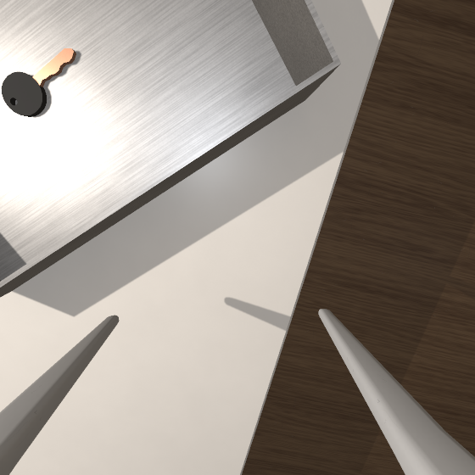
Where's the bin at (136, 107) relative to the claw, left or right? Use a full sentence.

Relative to the end effector, the bin at (136, 107) falls on the left.

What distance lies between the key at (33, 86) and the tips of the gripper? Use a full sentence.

The distance separating the key at (33, 86) from the fingertips is 160 mm.

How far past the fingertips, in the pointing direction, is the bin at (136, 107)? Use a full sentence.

To be level with the bin at (136, 107), the gripper must still advance 56 mm.

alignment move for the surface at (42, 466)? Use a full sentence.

Lining up the fingers on the surface at (42, 466) means moving them 149 mm left and 167 mm down.

